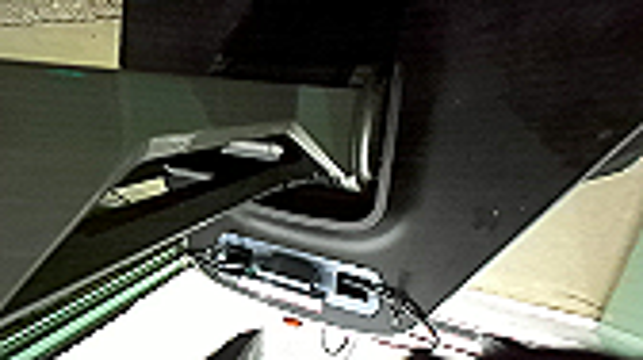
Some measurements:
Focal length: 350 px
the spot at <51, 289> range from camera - 0.119 meters
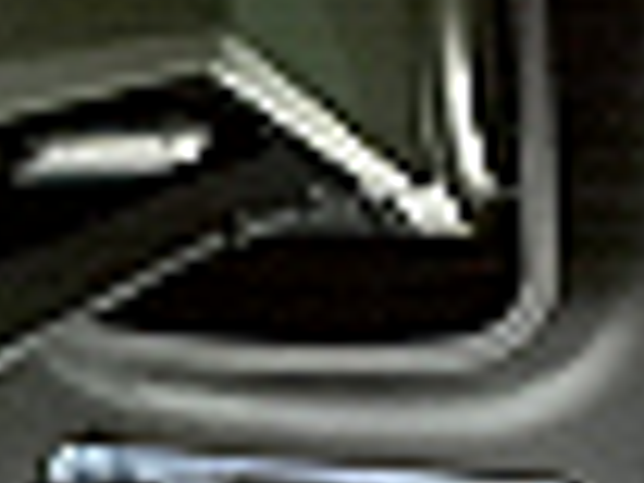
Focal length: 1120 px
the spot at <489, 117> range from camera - 0.345 meters
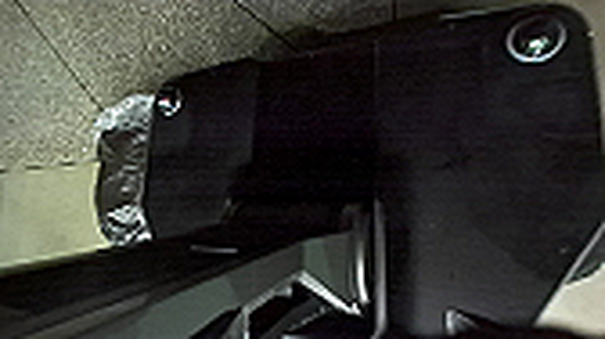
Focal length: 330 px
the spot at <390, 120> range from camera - 0.422 meters
